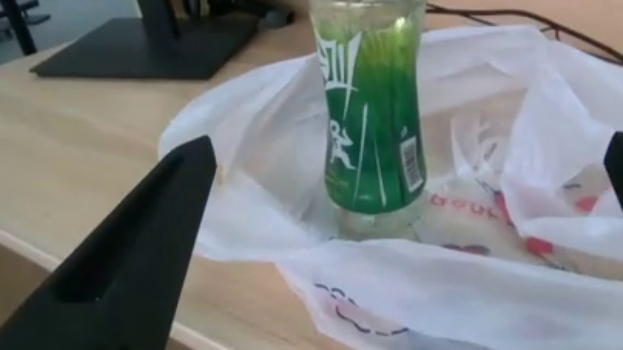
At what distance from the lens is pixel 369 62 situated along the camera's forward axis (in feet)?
0.93

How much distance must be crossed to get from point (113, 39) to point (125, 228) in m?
0.69

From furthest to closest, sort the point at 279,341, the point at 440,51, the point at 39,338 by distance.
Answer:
the point at 440,51 > the point at 279,341 > the point at 39,338

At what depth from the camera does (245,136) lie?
0.37 metres

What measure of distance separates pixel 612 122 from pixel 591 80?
0.04 meters

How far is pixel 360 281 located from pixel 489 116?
18.7 cm

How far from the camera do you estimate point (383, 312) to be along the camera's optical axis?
28.6 centimetres

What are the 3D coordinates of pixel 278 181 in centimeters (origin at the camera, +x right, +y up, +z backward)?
(-2.2, -0.5, -37.0)

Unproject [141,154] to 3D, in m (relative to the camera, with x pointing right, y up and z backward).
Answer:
(-0.156, 0.019, -0.493)

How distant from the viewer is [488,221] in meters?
0.34

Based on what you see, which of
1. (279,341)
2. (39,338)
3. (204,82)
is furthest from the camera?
(204,82)

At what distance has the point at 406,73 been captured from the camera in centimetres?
29.4

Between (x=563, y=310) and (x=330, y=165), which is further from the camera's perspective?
(x=330, y=165)

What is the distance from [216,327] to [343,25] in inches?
7.92

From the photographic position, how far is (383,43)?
0.919 ft

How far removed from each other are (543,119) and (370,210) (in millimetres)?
146

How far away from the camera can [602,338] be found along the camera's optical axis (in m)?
0.24

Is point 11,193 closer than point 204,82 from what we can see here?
Yes

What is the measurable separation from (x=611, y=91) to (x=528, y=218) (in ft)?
0.39

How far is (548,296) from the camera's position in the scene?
25.2cm

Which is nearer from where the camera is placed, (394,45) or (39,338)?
(39,338)

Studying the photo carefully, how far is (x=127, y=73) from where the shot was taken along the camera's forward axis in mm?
623

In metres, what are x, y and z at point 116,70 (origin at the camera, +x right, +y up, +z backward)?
(-0.229, 0.125, -0.632)
